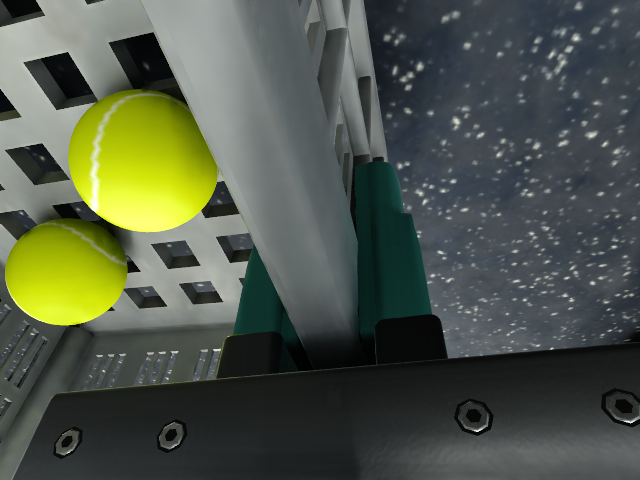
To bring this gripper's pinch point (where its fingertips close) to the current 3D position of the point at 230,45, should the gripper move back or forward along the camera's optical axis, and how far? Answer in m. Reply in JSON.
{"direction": "back", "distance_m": 0.088}

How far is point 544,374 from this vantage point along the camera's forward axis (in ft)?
0.20

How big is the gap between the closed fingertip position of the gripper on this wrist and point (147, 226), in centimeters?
11.0

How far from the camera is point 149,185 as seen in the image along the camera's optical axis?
18.5cm

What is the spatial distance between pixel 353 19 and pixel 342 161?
81 mm

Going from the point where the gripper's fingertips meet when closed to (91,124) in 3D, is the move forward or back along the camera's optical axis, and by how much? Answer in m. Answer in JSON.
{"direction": "forward", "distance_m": 0.053}

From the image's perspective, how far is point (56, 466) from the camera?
0.07 metres

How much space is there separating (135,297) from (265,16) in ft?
1.14

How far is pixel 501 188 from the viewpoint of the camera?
0.36 m

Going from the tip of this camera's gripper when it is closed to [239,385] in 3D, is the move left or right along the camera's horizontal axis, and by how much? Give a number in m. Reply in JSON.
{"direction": "left", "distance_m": 0.020}

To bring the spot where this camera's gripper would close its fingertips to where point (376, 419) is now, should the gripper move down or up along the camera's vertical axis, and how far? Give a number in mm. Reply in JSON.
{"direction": "down", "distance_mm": 30}

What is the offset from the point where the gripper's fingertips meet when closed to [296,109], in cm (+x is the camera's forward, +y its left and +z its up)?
(-7.5, 1.1, 1.0)

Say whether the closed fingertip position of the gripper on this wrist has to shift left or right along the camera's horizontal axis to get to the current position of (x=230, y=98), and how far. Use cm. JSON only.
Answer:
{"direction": "left", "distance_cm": 1.7}

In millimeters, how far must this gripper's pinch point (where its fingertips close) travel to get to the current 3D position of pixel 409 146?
230

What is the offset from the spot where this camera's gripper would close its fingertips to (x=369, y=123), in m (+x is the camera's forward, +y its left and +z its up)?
(0.037, -0.011, 0.038)

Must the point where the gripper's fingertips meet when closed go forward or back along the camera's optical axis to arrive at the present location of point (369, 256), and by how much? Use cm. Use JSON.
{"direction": "back", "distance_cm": 3.8}

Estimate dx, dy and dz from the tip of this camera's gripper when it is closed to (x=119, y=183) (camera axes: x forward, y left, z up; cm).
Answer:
(5.2, 8.9, 1.7)

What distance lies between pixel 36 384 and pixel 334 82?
36.2 cm

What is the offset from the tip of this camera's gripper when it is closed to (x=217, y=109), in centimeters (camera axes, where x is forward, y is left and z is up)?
(-8.3, 1.9, 0.8)

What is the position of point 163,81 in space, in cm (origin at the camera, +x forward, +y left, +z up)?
(22.8, 8.0, 8.1)
